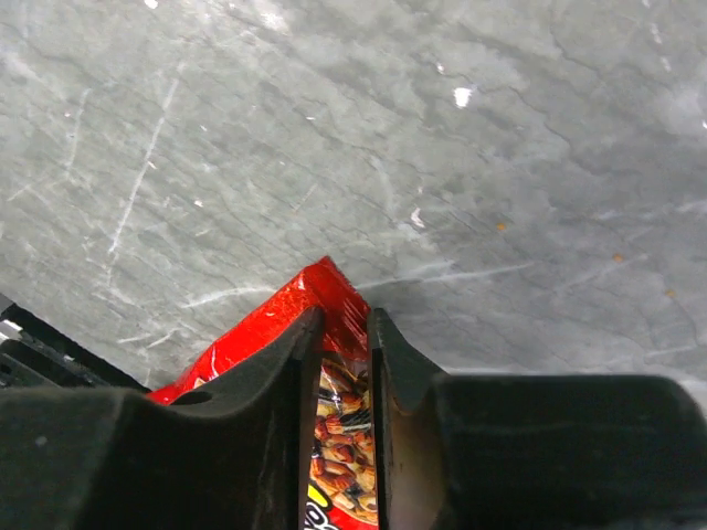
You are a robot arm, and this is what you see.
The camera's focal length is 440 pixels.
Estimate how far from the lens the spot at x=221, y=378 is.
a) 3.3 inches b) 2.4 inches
a
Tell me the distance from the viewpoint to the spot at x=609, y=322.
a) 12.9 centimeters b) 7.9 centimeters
a
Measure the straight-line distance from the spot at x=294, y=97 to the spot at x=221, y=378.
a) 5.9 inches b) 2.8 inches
b
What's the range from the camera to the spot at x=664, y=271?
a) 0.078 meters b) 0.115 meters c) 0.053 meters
b
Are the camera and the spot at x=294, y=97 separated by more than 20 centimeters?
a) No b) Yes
a
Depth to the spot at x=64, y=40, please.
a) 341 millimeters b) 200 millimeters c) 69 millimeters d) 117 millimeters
d
